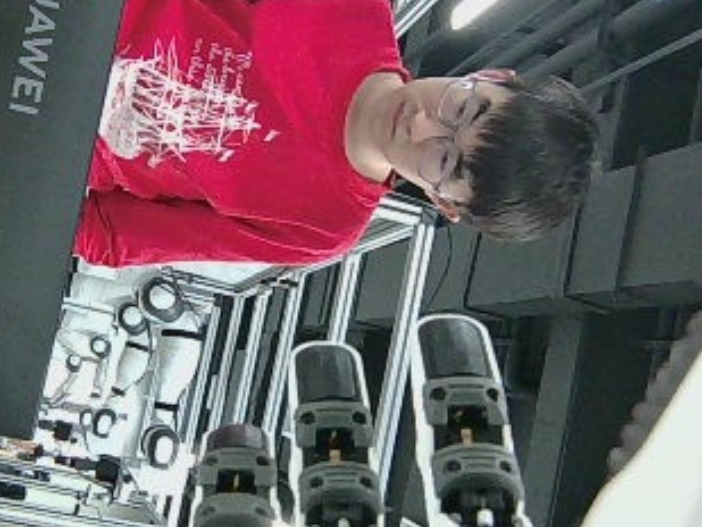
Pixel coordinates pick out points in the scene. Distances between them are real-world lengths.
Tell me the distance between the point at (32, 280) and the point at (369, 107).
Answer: Around 71.0 cm.
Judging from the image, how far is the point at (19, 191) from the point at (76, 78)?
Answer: Around 8.0 cm.
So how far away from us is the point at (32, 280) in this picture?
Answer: Around 65.6 cm.
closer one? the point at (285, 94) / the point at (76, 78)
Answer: The point at (76, 78).
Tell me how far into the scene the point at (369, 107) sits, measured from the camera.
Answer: Around 130.0 cm.
